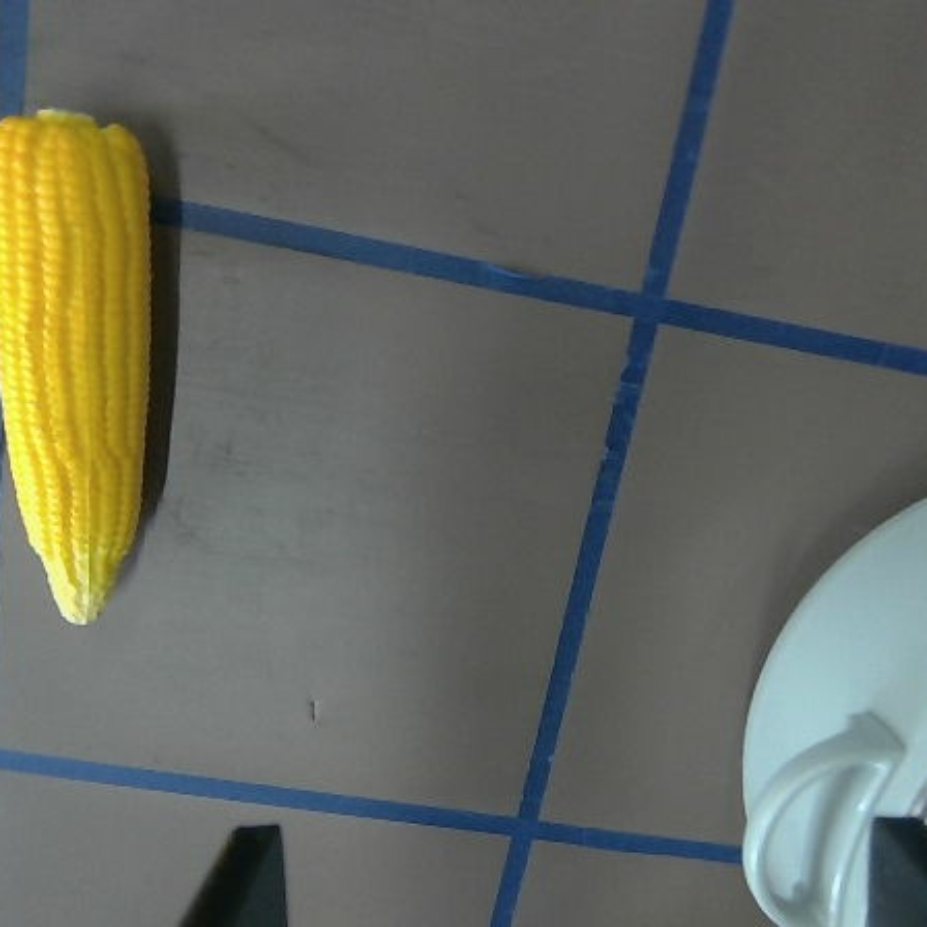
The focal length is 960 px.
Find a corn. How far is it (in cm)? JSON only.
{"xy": [63, 176], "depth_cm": 30.5}
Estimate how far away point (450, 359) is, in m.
0.373
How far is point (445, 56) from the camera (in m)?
0.341
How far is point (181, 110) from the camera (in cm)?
34.2
